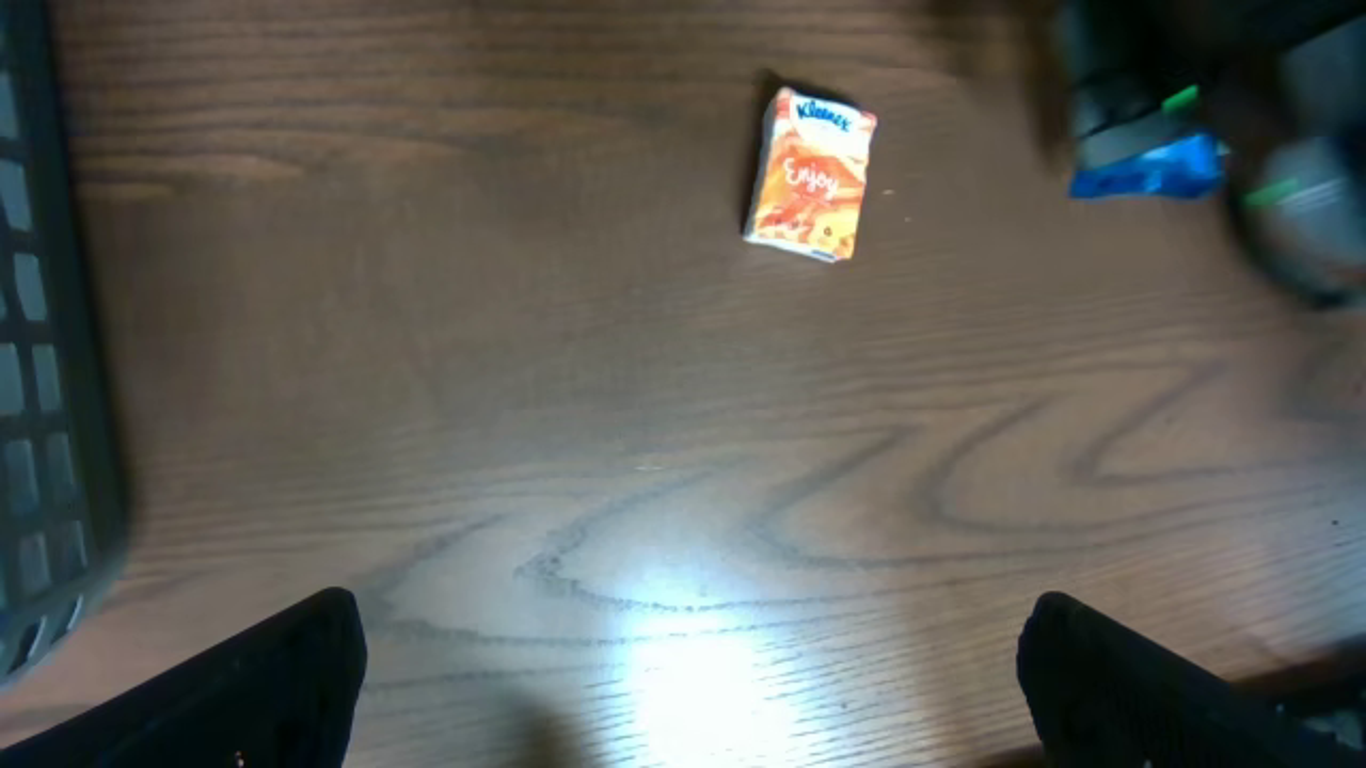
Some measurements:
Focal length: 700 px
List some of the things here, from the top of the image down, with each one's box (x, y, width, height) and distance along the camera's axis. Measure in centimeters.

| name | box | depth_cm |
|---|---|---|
| black plastic basket | [0, 0, 128, 685] | 27.5 |
| orange tissue packet | [745, 87, 132, 175] | 33.7 |

